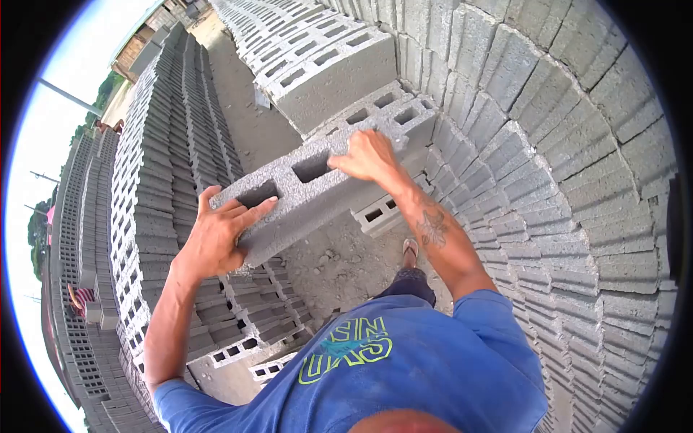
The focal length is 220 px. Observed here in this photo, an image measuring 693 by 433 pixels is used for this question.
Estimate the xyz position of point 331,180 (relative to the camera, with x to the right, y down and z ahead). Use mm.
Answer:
(-23, -79, 358)

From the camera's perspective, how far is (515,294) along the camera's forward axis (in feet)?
2.23

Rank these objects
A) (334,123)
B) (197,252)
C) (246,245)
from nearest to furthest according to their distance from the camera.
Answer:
(197,252), (246,245), (334,123)

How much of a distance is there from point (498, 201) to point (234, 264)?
0.71m

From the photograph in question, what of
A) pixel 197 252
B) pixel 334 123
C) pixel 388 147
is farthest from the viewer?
pixel 334 123

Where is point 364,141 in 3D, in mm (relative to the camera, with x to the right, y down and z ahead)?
(30, -140, 337)

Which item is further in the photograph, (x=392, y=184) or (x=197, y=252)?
(x=392, y=184)

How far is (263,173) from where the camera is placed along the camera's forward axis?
34.2 centimetres

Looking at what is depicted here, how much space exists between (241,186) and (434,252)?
1.065 feet

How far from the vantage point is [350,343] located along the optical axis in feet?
0.96

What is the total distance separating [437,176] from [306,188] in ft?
2.49

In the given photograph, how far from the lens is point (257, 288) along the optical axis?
102.7 cm

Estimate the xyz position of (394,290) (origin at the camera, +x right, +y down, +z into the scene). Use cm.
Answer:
(15.8, 19.6, 68.0)

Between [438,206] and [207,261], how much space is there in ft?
1.14

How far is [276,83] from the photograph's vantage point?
52.2 cm

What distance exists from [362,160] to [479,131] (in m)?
0.43

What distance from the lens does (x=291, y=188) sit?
0.34 meters

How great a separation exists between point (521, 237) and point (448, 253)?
43.4cm

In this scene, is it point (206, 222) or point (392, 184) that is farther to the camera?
point (392, 184)

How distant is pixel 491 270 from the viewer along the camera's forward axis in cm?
84.1

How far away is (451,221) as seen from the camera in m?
0.33

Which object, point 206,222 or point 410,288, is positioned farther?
point 410,288

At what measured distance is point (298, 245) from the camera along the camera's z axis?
1388 millimetres
